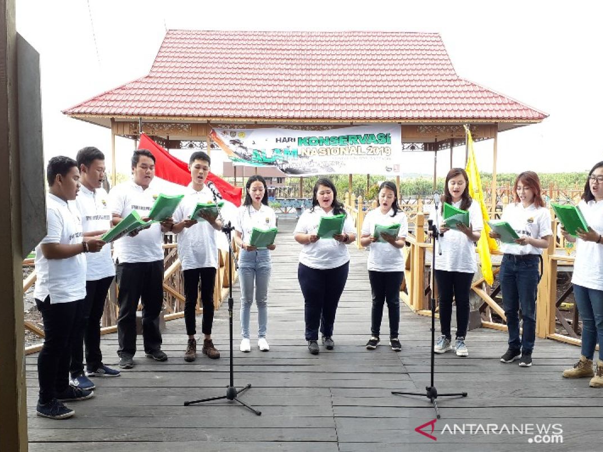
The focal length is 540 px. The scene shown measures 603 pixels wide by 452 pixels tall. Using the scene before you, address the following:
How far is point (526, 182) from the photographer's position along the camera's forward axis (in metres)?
4.43

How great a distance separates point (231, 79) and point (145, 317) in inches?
377

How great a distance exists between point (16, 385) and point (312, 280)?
289cm

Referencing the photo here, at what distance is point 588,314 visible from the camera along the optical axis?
4137mm

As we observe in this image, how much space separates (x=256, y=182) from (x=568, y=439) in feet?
9.90

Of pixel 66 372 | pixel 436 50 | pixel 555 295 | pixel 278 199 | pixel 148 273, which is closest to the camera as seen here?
pixel 66 372

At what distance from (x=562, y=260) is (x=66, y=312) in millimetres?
4424

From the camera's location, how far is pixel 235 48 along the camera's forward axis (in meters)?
14.8

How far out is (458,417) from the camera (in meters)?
3.55

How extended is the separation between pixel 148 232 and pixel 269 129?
7.91m

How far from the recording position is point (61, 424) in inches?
134

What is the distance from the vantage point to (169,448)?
3091 millimetres

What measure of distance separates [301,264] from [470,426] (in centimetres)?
206

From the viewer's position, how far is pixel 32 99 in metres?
2.22

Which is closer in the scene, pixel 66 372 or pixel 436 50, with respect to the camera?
pixel 66 372

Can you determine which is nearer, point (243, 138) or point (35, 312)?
point (243, 138)

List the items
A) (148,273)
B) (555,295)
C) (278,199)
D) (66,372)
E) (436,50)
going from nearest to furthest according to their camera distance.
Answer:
(66,372) → (148,273) → (555,295) → (436,50) → (278,199)

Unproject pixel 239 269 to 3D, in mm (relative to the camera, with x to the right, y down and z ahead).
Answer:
(-548, 390, 4829)

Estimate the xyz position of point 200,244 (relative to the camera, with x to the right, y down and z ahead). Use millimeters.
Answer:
(-846, 159, 4570)

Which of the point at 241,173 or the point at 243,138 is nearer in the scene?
the point at 243,138

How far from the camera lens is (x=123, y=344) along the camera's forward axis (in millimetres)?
4502

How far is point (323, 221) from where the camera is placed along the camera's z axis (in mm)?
4299

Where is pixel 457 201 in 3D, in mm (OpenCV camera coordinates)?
(1352, -208, 4687)
